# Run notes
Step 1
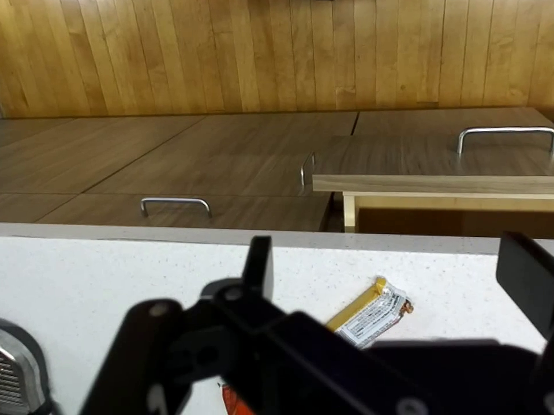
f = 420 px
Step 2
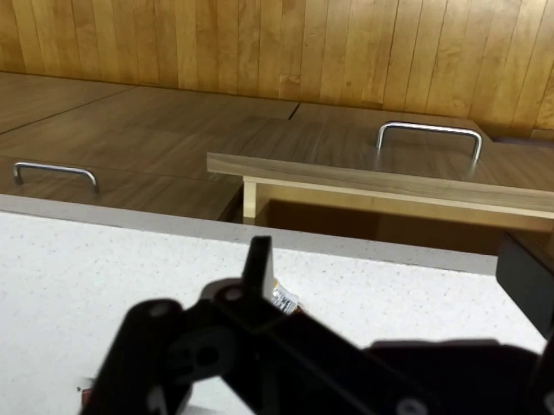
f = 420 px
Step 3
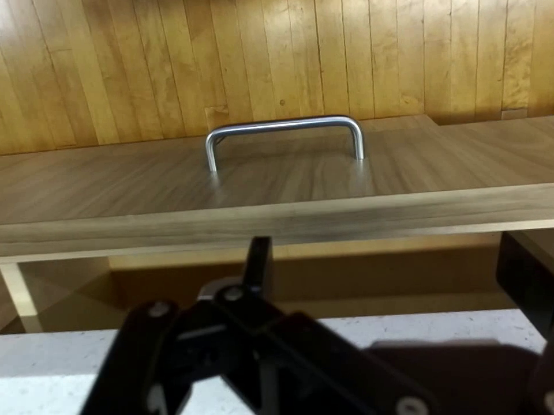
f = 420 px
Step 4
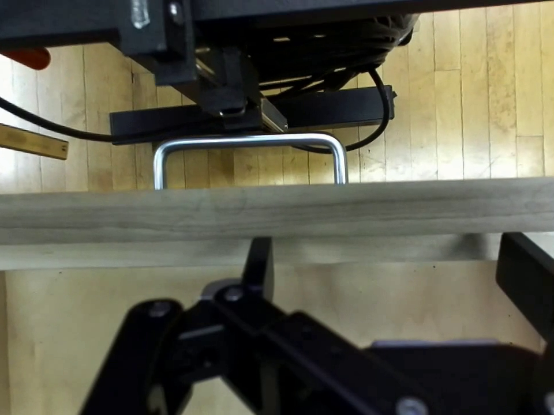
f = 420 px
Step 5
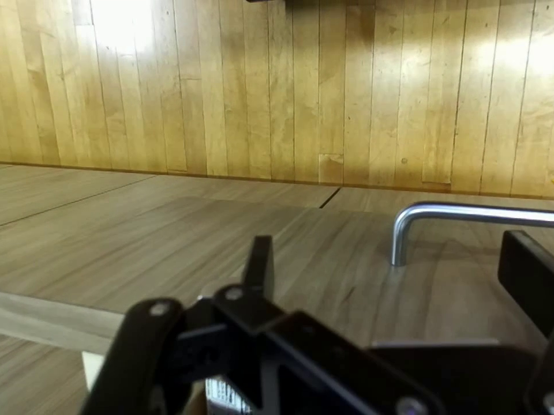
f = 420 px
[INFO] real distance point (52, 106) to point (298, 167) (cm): 71.3
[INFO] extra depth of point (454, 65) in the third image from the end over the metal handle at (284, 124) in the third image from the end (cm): 62.3
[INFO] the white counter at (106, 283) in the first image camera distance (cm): 54.5
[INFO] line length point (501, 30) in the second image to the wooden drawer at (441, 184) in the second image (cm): 84.2
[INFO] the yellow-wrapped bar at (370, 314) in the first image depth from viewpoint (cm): 46.5
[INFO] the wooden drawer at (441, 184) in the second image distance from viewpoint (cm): 37.3
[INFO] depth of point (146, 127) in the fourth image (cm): 94.0
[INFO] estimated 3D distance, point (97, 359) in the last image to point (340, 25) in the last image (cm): 82.2
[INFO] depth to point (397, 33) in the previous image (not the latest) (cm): 29.1
